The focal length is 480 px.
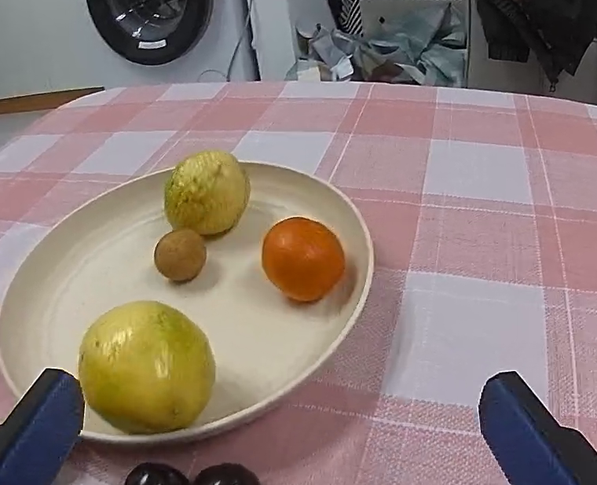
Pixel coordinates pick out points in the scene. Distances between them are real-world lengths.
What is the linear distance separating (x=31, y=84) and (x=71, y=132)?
5.961ft

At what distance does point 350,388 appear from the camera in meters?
0.202

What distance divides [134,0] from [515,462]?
1.815 meters

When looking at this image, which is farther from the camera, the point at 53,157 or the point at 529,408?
the point at 53,157

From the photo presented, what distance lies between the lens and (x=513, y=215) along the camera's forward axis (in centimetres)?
28.1

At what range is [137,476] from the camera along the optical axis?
15.4cm

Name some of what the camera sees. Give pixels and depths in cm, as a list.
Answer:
- desk (535, 251): 25.4 cm

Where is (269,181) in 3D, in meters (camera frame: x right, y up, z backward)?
(-0.018, 0.038, -0.303)

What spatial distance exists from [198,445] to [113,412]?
0.043 m

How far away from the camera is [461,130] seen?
37.3cm

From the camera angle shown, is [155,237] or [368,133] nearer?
[155,237]

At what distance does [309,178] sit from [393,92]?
21.2 cm

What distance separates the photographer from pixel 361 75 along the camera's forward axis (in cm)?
154.7

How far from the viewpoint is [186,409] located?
17.1 centimetres

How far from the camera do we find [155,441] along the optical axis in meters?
0.164

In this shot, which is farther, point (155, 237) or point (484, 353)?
point (155, 237)

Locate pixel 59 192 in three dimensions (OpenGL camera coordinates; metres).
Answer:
(-0.206, 0.044, -0.378)

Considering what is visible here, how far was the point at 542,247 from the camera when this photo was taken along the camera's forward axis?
25.6cm
